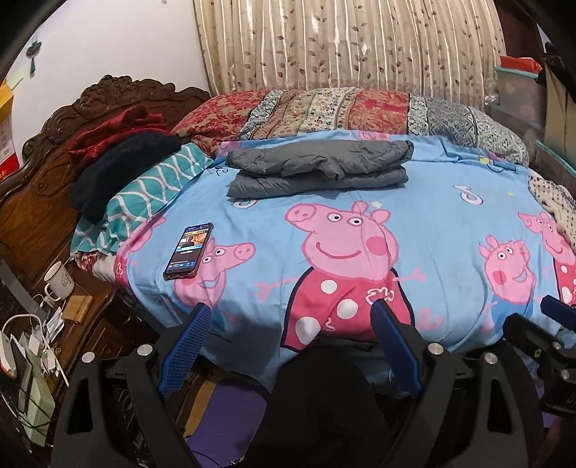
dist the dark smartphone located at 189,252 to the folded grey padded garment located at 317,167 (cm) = 32.8
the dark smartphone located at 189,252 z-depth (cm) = 42.7
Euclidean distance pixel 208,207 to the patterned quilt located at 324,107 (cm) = 62.4
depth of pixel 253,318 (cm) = 31.1
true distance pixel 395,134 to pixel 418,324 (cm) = 69.9
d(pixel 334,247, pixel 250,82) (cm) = 150.9
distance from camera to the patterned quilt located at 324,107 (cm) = 78.1
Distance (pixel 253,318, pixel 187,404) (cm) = 64.8
